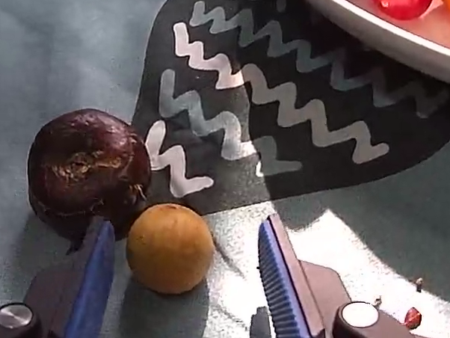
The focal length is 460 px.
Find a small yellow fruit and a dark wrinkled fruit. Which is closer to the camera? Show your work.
Small yellow fruit: pixel (170, 247), depth ~ 12.0 cm
Dark wrinkled fruit: pixel (87, 162), depth ~ 14.3 cm
Comparison: 12.0 < 14.3
Answer: small yellow fruit
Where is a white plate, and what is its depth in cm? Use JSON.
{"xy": [427, 44], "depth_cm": 13.2}
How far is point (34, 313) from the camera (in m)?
0.077
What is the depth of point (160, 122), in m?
0.175
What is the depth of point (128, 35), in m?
0.210
